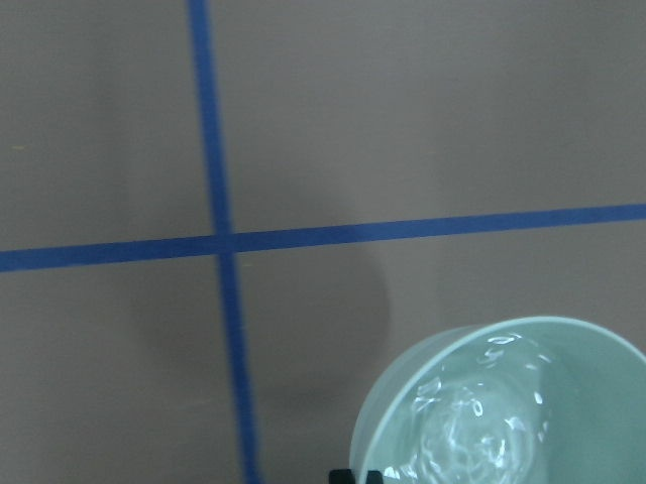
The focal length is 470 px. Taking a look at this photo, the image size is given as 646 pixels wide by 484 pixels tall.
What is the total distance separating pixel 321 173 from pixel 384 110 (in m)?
0.051

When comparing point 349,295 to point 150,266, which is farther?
point 349,295

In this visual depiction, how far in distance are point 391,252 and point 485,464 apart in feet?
0.378

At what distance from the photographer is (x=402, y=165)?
265mm

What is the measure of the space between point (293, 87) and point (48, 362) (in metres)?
0.189

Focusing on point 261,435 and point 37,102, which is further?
point 261,435

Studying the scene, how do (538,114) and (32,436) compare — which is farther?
(538,114)

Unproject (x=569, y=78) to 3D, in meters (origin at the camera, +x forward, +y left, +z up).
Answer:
(0.283, -0.150, 0.101)

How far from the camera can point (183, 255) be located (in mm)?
245

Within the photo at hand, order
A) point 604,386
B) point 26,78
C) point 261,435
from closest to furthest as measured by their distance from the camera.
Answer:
point 604,386, point 26,78, point 261,435

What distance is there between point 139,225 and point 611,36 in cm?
30.0

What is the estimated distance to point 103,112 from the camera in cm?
23.3

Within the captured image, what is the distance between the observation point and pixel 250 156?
24.8cm

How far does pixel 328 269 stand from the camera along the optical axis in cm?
26.0

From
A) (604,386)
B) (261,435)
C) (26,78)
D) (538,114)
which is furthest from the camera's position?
(538,114)

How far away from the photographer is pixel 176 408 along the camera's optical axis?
0.248 metres

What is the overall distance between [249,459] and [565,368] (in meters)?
0.168

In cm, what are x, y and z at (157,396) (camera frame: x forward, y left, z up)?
(24.6, 8.7, -8.0)

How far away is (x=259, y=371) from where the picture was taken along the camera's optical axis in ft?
0.839

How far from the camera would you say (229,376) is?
0.253m

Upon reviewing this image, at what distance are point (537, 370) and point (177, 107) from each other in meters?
0.217

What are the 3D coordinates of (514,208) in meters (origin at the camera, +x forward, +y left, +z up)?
(0.281, -0.115, 0.022)

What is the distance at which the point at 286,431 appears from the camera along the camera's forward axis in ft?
0.854
